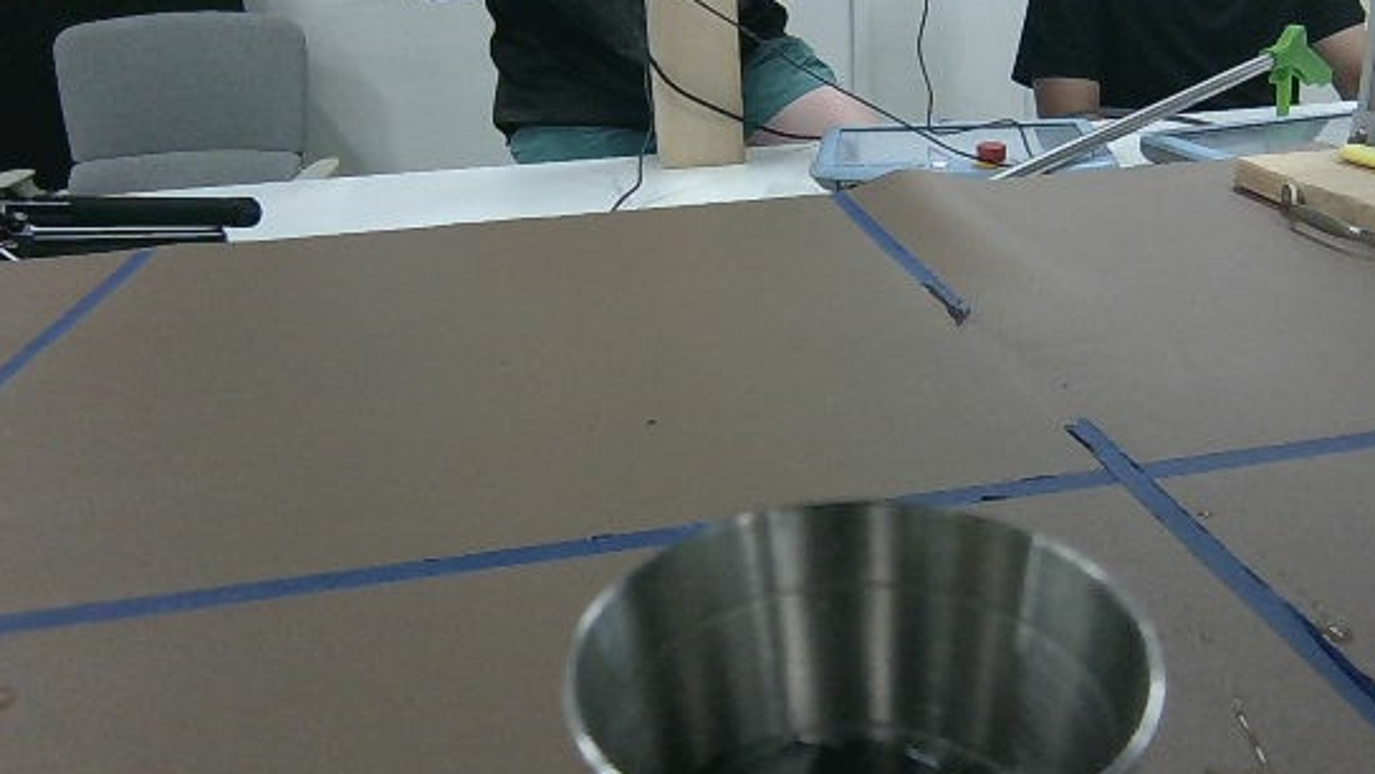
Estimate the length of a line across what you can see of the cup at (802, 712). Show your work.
Actual span ≈ 6.1 cm
Opposite edges: (567, 712), (1158, 712)
Apparent span = 1158 - 567 = 591 px
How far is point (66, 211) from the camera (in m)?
0.862
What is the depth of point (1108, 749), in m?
0.126
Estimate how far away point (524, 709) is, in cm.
27.4
